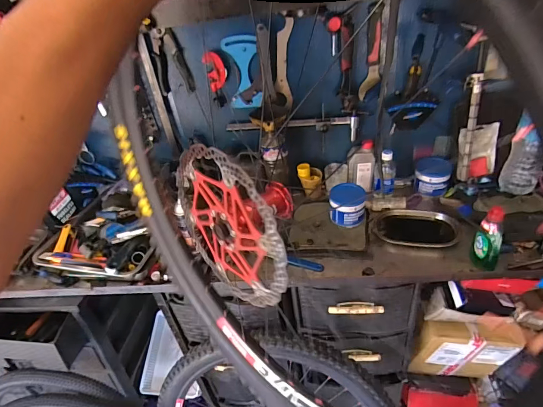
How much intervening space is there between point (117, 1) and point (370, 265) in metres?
0.819

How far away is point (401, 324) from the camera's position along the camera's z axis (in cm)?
96.7

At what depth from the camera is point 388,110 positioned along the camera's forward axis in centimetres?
99.4

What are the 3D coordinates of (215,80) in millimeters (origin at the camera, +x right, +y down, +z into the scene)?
(-158, -344, 975)

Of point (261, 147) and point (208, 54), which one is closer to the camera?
point (208, 54)

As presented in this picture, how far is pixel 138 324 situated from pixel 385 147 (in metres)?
1.112

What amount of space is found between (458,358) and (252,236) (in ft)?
3.590

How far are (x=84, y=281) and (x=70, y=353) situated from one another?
0.893 ft

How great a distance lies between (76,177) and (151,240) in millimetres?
668

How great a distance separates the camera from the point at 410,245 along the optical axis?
0.929 meters

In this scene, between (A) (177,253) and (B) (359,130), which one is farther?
(B) (359,130)

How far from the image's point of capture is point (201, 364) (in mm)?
968

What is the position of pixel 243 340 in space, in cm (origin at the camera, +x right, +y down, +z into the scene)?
(-4.9, 23.9, 60.6)

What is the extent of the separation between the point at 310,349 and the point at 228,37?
2.766ft

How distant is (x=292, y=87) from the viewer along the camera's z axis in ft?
3.245

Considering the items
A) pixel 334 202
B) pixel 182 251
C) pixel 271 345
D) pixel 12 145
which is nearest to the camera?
pixel 12 145

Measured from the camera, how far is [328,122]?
1018 millimetres

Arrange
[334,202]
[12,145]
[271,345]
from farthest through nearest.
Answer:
1. [334,202]
2. [271,345]
3. [12,145]

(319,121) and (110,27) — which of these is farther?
(319,121)

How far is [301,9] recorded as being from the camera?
0.701 metres

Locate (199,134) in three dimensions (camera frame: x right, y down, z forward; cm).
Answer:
(-22.8, -21.6, 109.2)

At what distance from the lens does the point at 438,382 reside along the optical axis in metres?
1.215

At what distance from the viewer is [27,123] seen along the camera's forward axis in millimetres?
178
